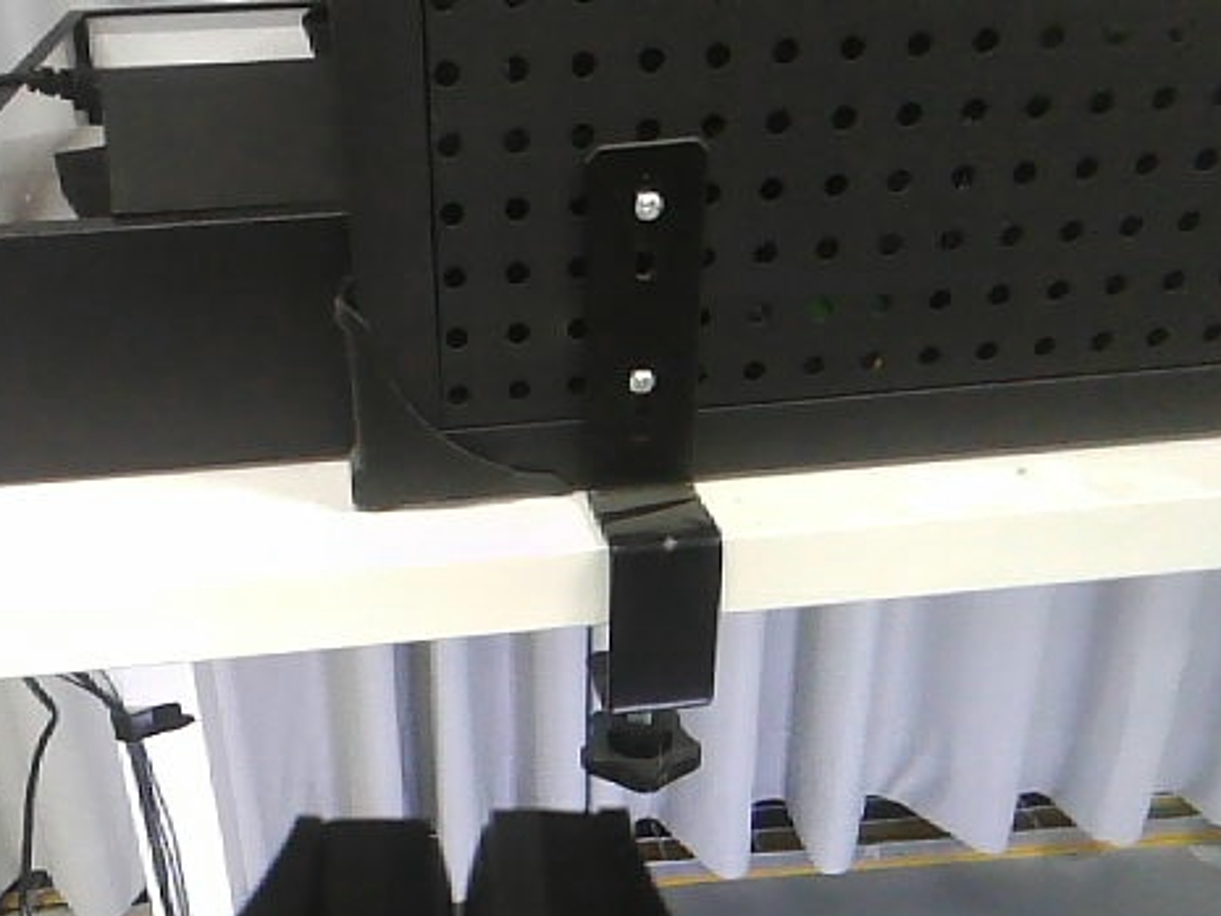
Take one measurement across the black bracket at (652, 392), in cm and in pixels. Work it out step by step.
True size ≈ 18.2 cm
Endpoints: (652, 143), (652, 788)
Apparent size = 788 - 143 = 645 px
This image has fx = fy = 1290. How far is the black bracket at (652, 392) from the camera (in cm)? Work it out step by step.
Distance = focal length × true size / apparent size = 1290 × 18.2 / 645 = 36.4 cm
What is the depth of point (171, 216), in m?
0.35
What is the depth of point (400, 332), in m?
0.33
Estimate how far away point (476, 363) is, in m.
0.34
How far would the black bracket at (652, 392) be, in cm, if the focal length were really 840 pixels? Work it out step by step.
Distance = focal length × true size / apparent size = 840 × 18.2 / 645 = 23.7 cm
